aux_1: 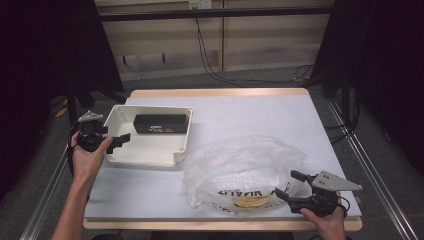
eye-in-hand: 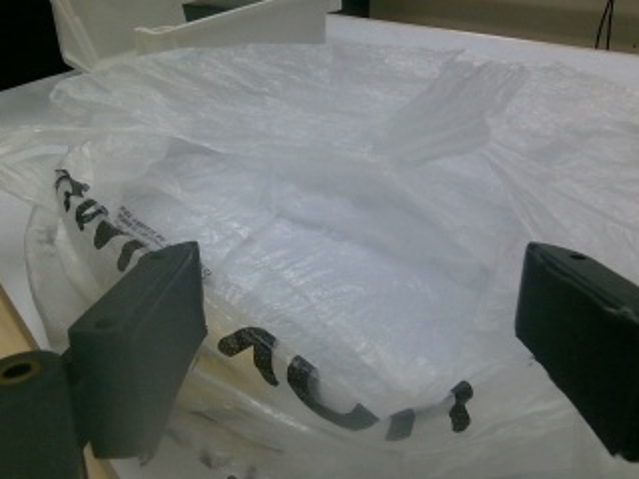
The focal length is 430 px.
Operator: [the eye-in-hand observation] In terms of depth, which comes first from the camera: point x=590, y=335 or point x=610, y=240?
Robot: Point x=590, y=335
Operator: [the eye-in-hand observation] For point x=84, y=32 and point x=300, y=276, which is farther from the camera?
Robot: Point x=84, y=32
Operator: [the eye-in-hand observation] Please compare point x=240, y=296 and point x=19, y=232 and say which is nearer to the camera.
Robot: Point x=240, y=296
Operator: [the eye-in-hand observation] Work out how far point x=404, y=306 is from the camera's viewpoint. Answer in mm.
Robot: 198 mm
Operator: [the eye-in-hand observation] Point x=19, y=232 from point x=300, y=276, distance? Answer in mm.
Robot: 210 mm
